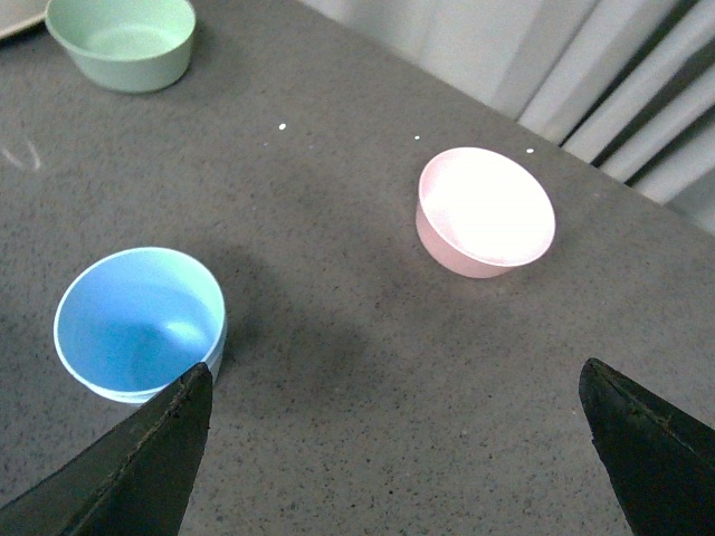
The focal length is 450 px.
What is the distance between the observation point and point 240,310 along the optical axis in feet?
1.064

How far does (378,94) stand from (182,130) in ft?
0.677

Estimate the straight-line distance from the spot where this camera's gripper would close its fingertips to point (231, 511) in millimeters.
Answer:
217

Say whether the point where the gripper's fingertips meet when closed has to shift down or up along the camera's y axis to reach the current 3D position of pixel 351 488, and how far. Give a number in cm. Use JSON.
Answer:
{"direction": "down", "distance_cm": 11.4}

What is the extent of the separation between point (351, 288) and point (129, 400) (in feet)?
0.603

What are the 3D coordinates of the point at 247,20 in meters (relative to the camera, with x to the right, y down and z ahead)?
(-0.123, -0.282, 0.493)

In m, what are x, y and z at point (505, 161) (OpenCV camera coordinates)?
(0.133, -0.101, 0.400)

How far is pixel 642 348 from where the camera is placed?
38.6 cm

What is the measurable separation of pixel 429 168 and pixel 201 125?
21.0cm

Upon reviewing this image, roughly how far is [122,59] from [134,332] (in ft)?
0.795

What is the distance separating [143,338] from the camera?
28.0 cm

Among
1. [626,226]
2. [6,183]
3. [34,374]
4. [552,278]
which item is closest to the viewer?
[34,374]

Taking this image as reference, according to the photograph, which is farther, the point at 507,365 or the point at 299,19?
the point at 299,19

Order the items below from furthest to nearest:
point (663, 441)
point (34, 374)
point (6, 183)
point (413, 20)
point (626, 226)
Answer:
point (413, 20), point (626, 226), point (6, 183), point (34, 374), point (663, 441)

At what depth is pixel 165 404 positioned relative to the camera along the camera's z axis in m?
0.081

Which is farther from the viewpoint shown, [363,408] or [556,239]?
[556,239]

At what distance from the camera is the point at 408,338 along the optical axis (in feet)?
1.123

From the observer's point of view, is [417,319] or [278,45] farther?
[278,45]

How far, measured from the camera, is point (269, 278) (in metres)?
0.342

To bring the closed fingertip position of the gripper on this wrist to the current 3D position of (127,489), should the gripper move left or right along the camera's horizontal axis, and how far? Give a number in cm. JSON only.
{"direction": "left", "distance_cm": 4.3}

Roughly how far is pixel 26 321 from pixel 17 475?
96 mm

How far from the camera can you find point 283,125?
42.5cm

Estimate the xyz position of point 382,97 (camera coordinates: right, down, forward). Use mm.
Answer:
(27, -188, 476)

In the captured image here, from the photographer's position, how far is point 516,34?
0.437 m

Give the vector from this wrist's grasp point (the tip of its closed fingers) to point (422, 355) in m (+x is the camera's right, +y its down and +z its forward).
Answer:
(0.041, 0.040, 0.237)

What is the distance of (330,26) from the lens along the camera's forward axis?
52.1 cm
